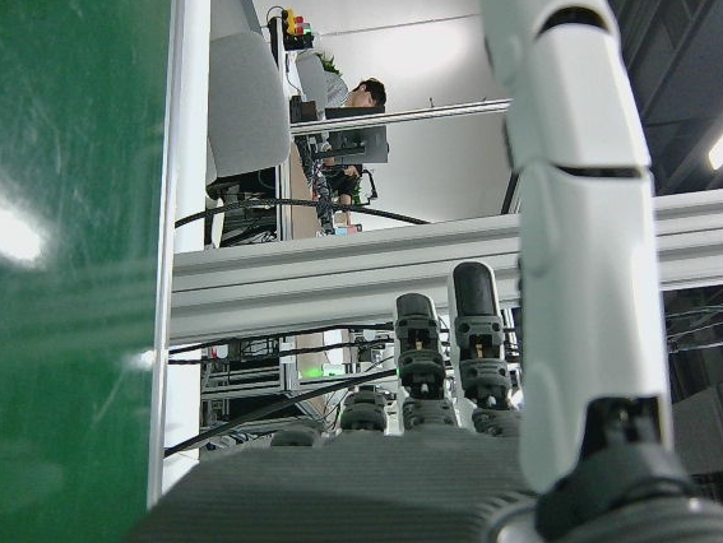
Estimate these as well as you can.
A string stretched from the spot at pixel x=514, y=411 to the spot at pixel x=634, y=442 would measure 5.7 inches.
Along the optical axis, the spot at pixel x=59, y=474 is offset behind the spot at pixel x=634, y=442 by 4.2 inches.
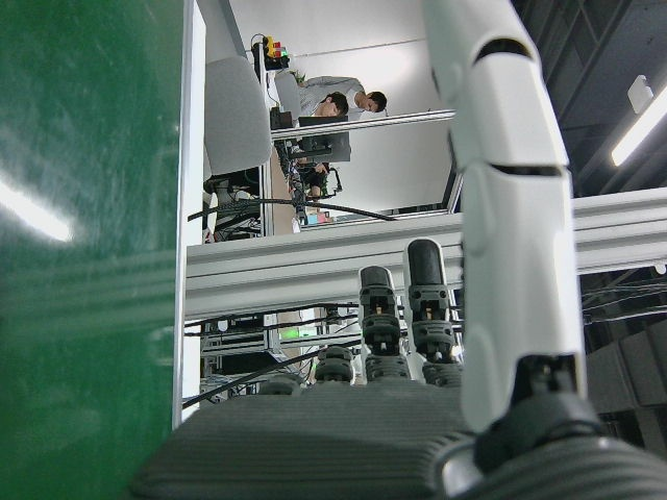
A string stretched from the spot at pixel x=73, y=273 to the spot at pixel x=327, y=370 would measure 4.0 inches.
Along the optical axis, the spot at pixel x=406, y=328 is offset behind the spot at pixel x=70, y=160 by 1.9 inches.
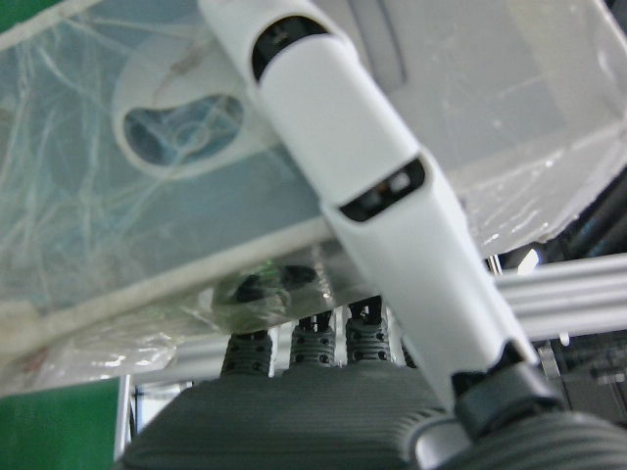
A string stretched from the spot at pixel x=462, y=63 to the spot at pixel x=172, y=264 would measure 3.0 inches.
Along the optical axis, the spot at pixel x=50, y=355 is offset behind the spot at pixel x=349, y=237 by 1.7 inches.
